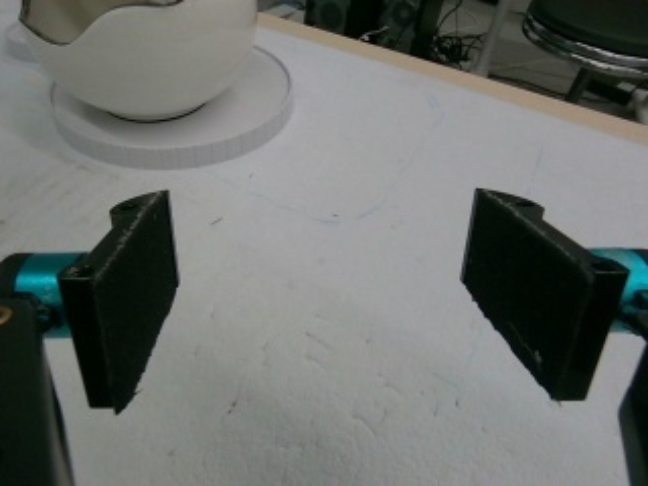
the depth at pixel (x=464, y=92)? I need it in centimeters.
I'd estimate 35.7 cm.
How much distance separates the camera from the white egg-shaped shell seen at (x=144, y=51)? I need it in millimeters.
212 mm, roughly.
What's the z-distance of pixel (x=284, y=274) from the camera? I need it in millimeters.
Depth: 212 mm.
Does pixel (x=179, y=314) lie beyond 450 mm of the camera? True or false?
false
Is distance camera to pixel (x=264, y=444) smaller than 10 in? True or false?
true
